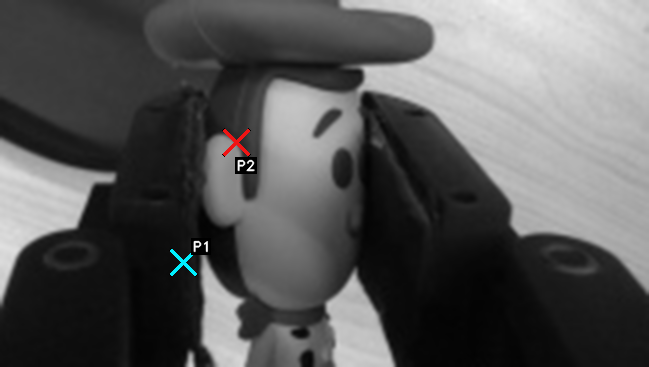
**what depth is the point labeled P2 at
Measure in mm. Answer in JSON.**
{"answer_mm": 92}

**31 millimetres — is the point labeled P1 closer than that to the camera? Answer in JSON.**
{"answer": false}

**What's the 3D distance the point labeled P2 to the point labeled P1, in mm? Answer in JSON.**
{"answer_mm": 21}

